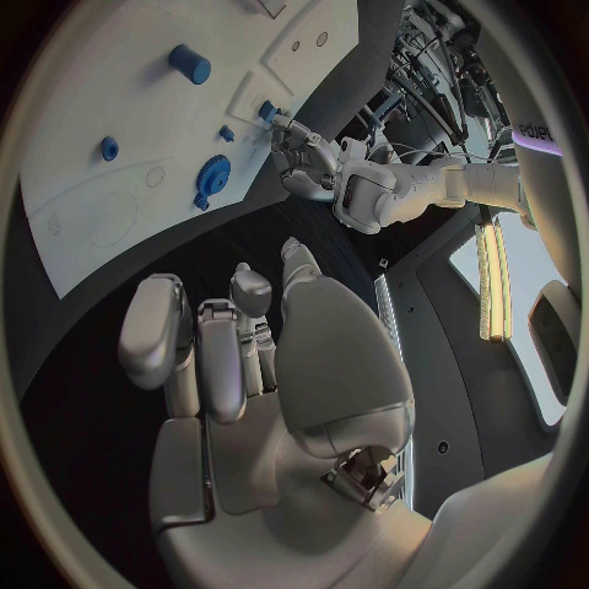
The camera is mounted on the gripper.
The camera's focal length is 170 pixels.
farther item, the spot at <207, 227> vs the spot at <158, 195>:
The spot at <207, 227>.
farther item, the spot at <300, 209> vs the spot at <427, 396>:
The spot at <300, 209>.
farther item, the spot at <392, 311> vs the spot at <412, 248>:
The spot at <412, 248>.
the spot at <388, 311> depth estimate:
2.12 metres.
